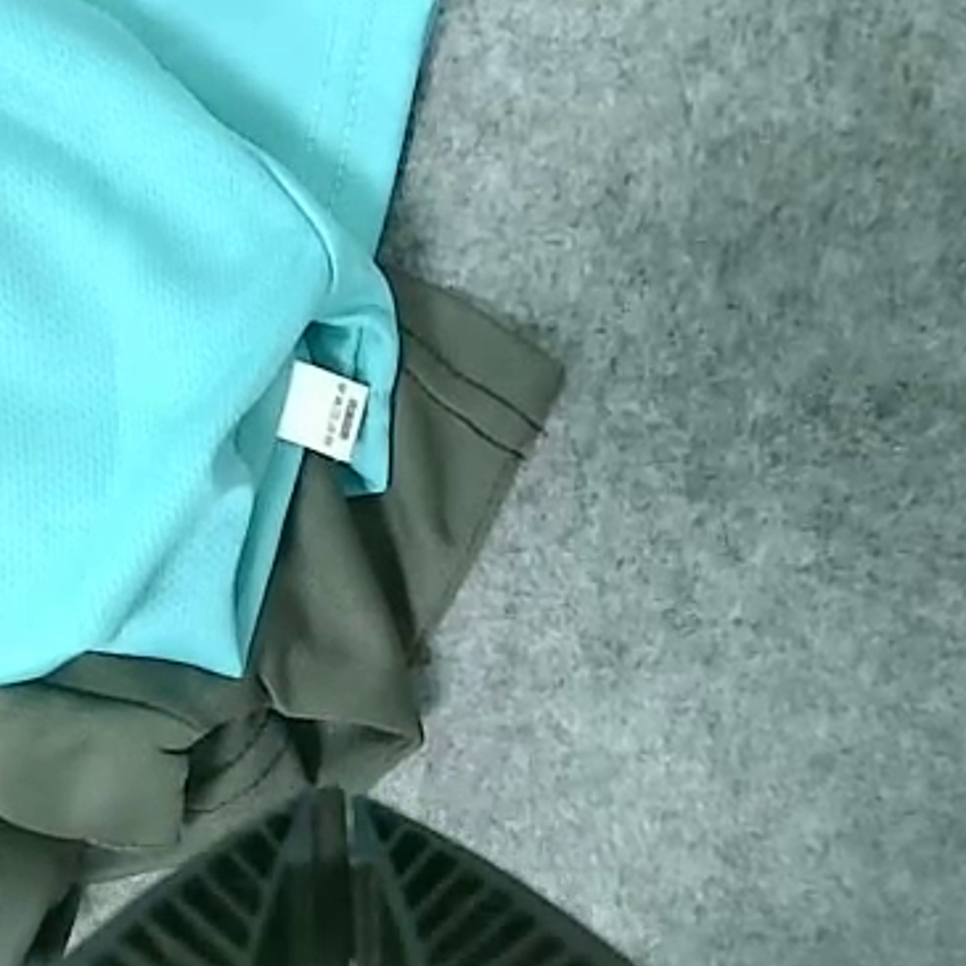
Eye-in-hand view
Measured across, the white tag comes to 0.5 inches.
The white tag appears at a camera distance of 7.6 inches.
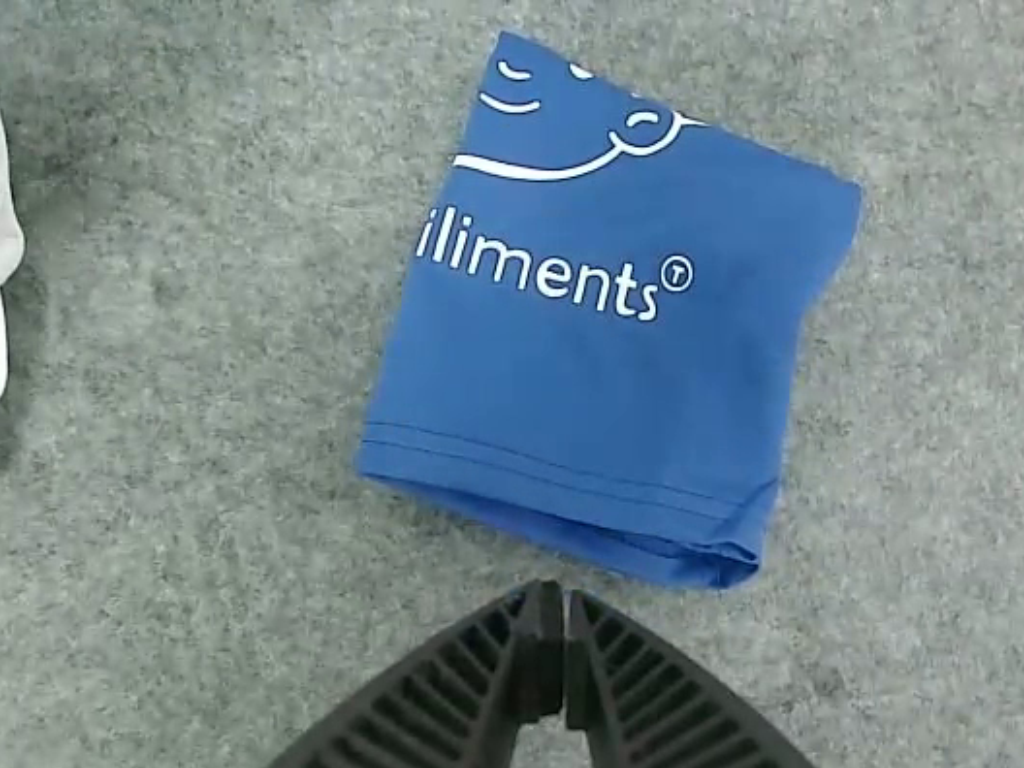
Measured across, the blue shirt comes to 5.2 inches.
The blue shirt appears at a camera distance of 11.4 inches.
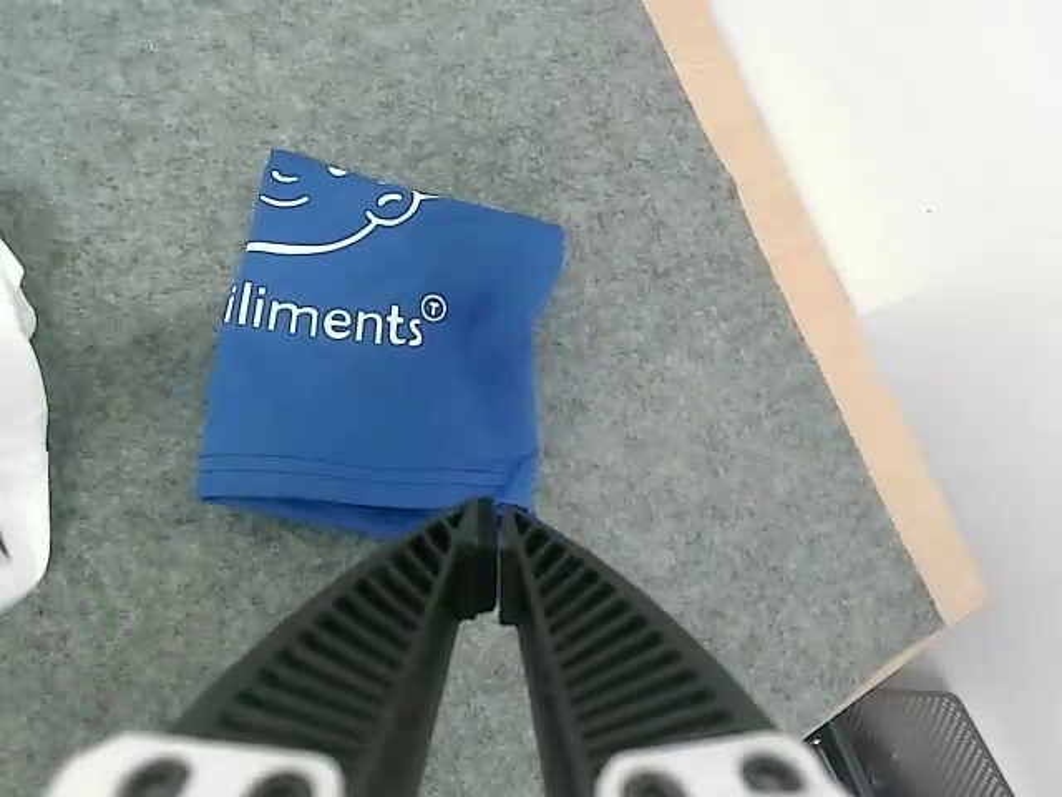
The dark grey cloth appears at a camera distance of 15.4 inches.
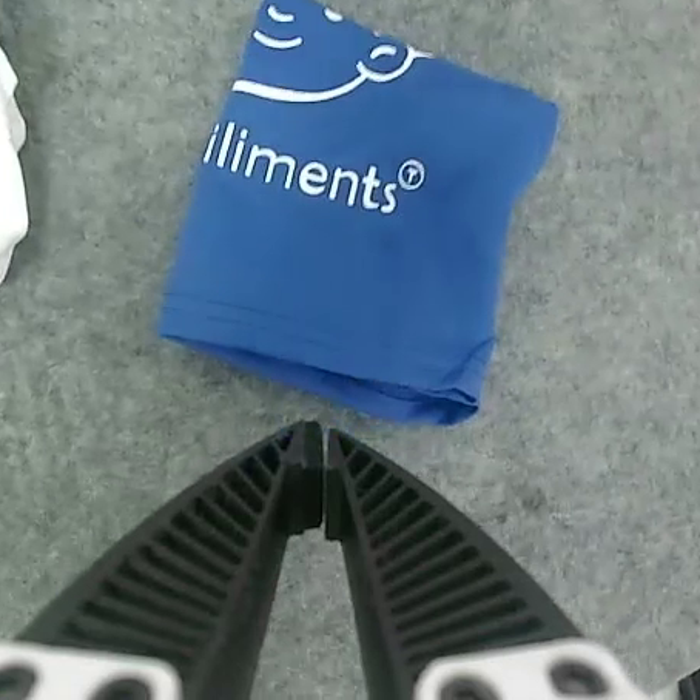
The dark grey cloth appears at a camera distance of 13.4 inches.
